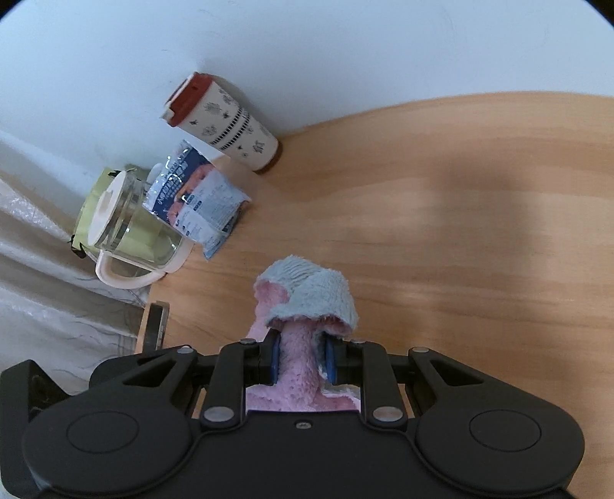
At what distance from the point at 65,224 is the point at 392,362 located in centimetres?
119.4

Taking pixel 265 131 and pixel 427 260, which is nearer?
pixel 427 260

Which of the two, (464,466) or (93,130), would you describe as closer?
(464,466)

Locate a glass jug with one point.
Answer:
(131, 227)

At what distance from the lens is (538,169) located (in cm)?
18.6

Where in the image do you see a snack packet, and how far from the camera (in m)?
[203,200], 0.399 m

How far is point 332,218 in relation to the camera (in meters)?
0.320

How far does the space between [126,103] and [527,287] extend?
2.143 feet

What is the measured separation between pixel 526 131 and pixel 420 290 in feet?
0.647

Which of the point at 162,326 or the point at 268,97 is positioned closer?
the point at 268,97

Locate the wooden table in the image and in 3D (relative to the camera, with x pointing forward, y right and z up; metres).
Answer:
[461,230], at (0.225, 0.133, 0.032)

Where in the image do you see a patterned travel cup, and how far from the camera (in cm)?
(230, 123), 34.3 cm

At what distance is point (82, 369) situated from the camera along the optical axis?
81.8cm

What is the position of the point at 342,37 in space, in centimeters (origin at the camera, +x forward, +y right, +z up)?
(23.1, 3.5, 24.5)

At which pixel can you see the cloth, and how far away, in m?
(303, 307), 0.120 m

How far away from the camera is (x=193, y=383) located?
8.0cm

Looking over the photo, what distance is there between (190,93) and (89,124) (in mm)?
449

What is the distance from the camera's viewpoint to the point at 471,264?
21.2 centimetres

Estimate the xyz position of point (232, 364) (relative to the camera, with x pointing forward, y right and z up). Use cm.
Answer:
(8.0, -2.3, -2.9)

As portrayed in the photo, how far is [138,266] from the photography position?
0.497m

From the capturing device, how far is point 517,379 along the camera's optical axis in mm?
161

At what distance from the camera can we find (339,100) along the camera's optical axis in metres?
0.336
